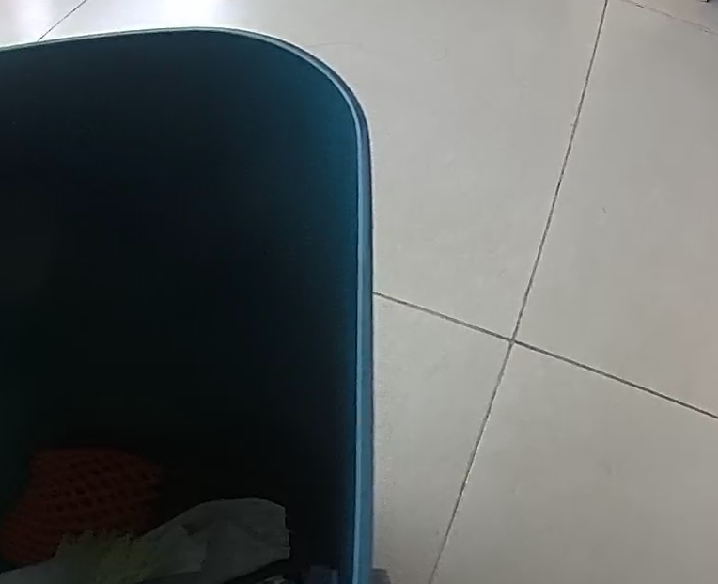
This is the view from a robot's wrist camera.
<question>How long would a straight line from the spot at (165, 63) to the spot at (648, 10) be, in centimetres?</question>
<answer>81.7</answer>
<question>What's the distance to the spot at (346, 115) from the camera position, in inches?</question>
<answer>6.3</answer>
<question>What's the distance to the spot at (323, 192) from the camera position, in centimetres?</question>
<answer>19.1</answer>
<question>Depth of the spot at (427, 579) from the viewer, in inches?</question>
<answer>15.0</answer>
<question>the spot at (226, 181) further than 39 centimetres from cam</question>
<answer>No.</answer>
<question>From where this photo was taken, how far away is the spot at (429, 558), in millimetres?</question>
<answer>389</answer>
